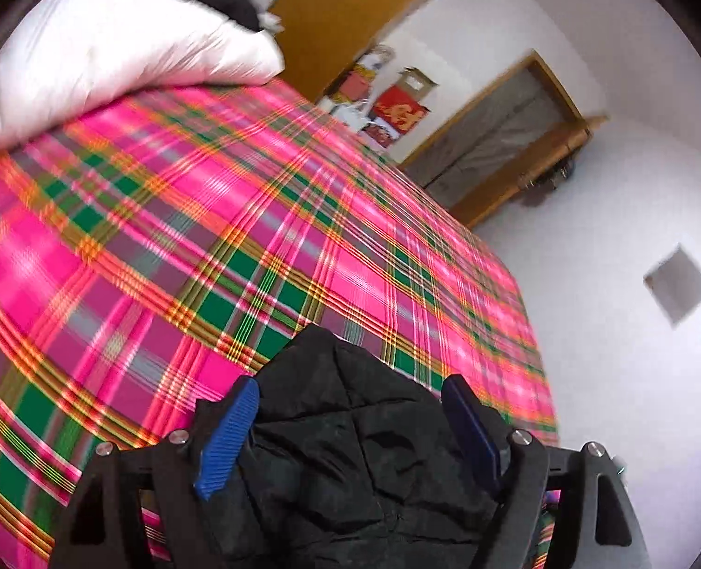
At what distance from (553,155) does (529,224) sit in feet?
2.30

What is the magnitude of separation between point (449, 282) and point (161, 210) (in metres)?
0.69

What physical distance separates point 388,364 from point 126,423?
35.4 cm

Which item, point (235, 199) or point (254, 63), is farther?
point (254, 63)

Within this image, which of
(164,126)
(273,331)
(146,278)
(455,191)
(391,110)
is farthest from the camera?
(455,191)

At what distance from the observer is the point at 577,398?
1.06 m

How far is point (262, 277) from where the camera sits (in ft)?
1.18

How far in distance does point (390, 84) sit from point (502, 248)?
1.82 m

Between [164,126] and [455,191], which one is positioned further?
[455,191]

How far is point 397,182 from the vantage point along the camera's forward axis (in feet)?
3.30

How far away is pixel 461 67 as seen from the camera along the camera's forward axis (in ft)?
6.37

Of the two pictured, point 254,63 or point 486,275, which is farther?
point 486,275

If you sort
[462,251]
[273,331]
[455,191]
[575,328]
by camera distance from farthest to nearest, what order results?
[455,191] → [575,328] → [462,251] → [273,331]

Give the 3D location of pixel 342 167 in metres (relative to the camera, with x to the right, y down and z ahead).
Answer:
(-0.021, -0.327, 0.753)

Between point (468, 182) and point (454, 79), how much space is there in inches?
49.88

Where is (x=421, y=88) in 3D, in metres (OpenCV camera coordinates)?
(0.633, -1.758, 2.059)

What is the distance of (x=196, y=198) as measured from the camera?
354 mm

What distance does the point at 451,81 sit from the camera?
2.05 meters

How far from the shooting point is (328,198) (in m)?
0.59

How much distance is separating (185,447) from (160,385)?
20.1 cm

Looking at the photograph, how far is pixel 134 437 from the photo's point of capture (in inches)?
6.47

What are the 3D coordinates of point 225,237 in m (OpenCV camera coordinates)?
(-0.166, -0.064, 0.354)

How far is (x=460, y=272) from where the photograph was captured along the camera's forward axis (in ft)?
2.82
